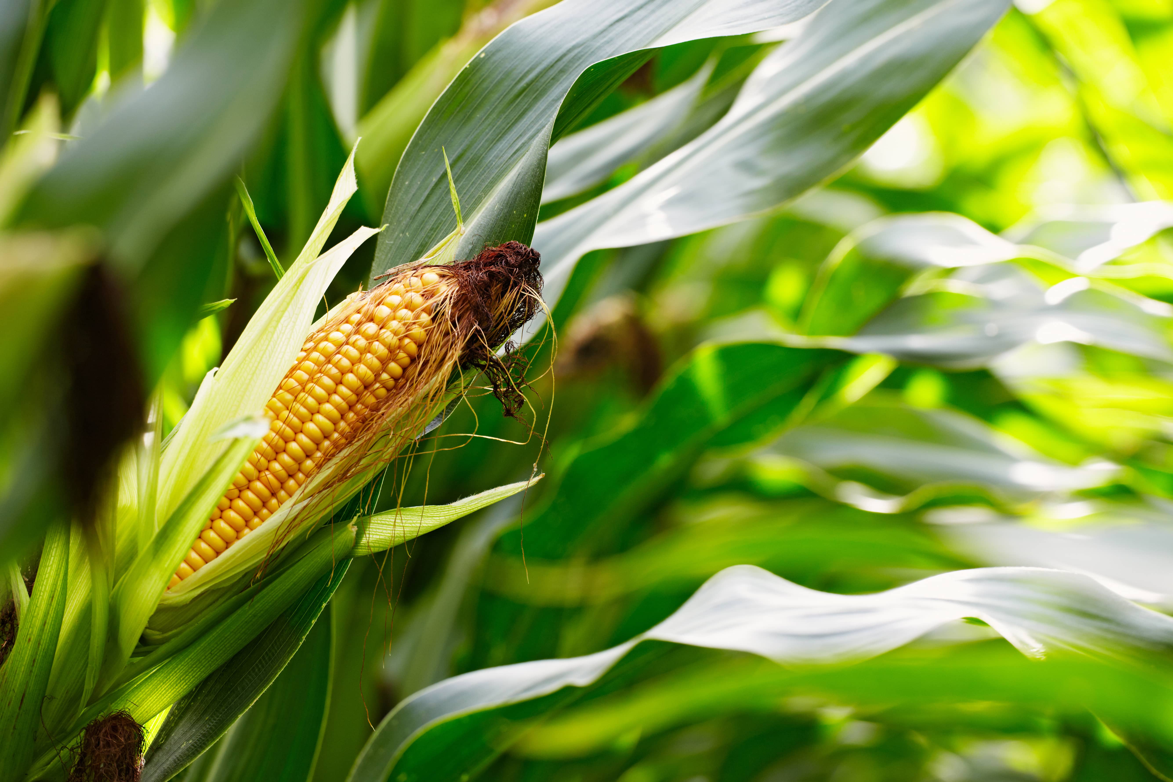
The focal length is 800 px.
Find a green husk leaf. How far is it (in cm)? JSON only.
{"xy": [289, 509], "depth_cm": 27.4}
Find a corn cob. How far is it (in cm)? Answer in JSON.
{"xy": [365, 379], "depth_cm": 28.5}
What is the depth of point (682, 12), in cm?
35.2
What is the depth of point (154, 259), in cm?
16.7
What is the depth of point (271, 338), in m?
0.28
